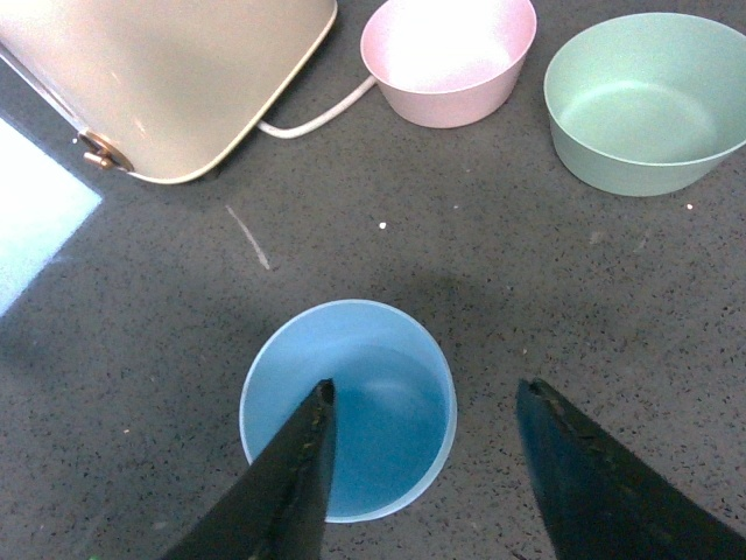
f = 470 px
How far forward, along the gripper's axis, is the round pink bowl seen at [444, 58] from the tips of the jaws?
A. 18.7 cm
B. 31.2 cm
B
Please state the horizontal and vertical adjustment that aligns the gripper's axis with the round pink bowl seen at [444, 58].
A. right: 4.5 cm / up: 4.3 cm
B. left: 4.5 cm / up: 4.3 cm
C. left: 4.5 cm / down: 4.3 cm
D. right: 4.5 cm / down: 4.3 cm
A
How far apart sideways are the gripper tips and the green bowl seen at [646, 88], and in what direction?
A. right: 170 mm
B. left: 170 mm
A
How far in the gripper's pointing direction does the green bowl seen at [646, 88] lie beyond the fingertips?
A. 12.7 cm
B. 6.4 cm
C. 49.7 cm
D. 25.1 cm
D
